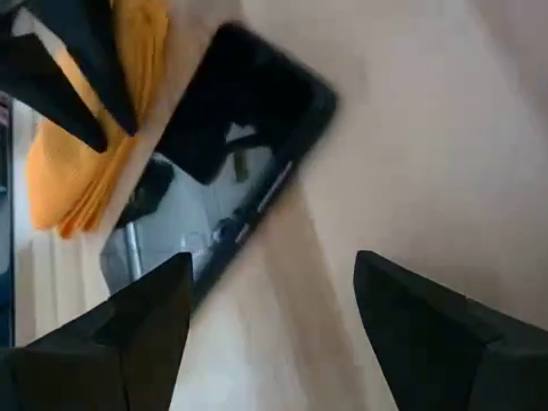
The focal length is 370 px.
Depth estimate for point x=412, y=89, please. roughly 108 millimeters
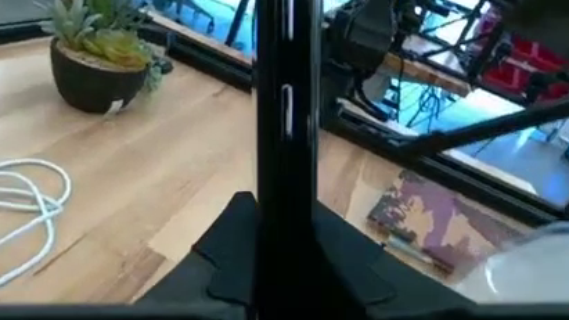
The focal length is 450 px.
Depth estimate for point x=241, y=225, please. roughly 86 millimeters
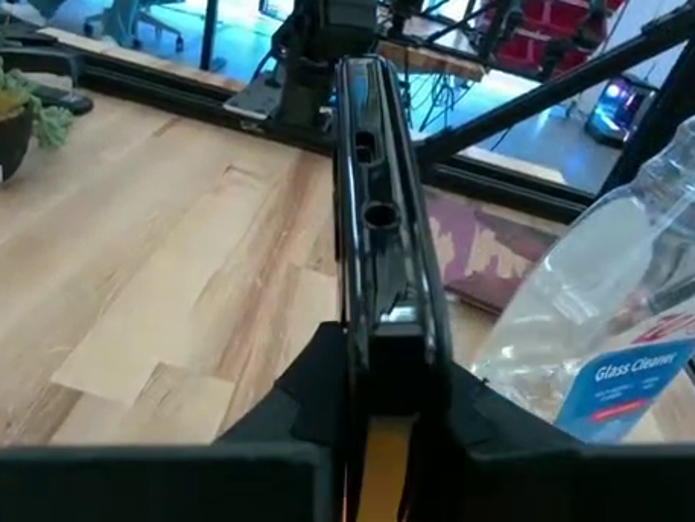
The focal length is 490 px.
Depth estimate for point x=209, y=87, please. roughly 598 millimeters
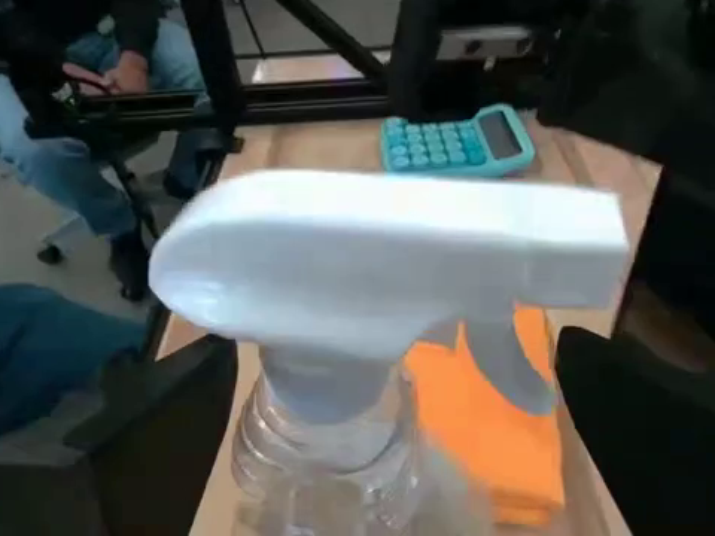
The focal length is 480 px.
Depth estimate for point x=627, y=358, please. roughly 88 millimeters
